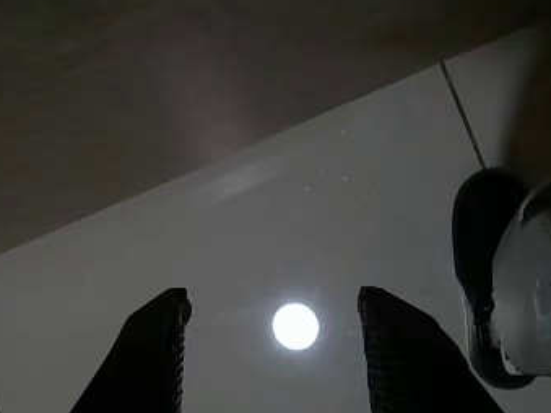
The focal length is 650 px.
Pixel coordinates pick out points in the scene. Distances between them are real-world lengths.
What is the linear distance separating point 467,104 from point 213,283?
29.9 centimetres

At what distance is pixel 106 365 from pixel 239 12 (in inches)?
5.15

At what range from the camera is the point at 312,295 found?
0.648 m

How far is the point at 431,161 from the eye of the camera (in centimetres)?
62.1

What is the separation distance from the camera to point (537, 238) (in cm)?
28.3

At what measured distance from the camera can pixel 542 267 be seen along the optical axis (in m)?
0.279

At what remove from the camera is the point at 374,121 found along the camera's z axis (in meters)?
0.621

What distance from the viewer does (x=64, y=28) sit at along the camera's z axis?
0.144 m

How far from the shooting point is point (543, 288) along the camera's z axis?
0.283 m

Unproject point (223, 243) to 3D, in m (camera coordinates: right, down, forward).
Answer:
(-0.053, 0.038, 0.652)

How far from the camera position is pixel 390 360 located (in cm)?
8.8

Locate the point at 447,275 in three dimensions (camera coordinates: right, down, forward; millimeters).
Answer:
(165, 67, 629)

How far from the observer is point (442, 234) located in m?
0.627

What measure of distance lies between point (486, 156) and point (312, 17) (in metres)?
0.428

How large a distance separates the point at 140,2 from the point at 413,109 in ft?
1.628

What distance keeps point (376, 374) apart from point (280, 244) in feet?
1.810

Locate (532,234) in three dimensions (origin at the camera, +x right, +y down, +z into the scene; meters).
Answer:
(0.113, 0.013, 0.292)

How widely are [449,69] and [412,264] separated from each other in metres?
0.185
